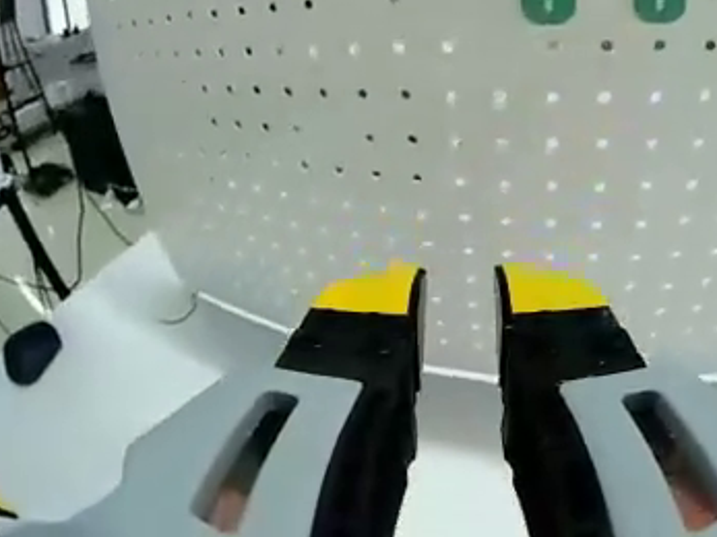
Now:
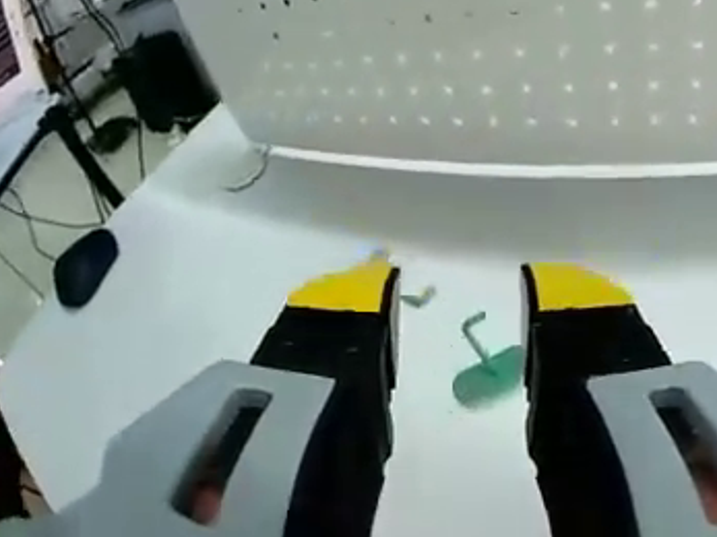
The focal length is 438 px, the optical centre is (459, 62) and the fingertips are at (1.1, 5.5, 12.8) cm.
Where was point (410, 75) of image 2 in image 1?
[329, 244]
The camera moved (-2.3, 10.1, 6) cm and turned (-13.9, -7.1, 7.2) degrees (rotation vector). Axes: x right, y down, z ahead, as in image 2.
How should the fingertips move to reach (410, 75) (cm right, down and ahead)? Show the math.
Match in image 1: (329, 244)
Lens distortion: too large to triangulate
Depth ≈ 28.6 cm
Right of the camera = (x - centre x) × depth / focal length = (410 - 459) × 28.6 / 438 = -3.2 cm
Down from the camera = (y - centre y) × depth / focal length = (75 - 62) × 28.6 / 438 = 0.8 cm
From the fingertips = (right, down, depth) - fingertips = (-3.2, 0.8, 28.6) - (1.1, 5.5, 12.8) = (-4.3, -4.7, 15.8) cm
Between the fingers? no
